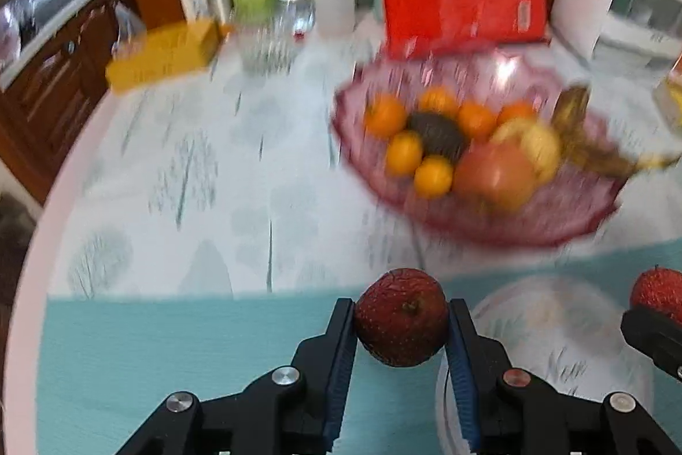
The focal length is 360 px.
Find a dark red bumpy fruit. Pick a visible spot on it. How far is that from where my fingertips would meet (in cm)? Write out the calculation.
Where the fingertips would meet: at (394, 313), depth ≈ 13.1 cm
Dark red bumpy fruit: at (401, 318), depth ≈ 10.3 cm
Ahead = object depth − fingertip depth = 10.3 − 13.1 = -2.8 cm
Right of the fingertips ≈ 0.2 cm
Down from the fingertips ≈ -0.6 cm
Total distance = √(ahead² + right² + down²) = √((-2.8)² + 0.2² + (-0.6)²) = 2.9 cm
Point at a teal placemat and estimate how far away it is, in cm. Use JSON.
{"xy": [166, 384], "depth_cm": 22.0}
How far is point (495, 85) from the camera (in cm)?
38.6
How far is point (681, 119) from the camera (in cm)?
40.9
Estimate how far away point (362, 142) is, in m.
0.300
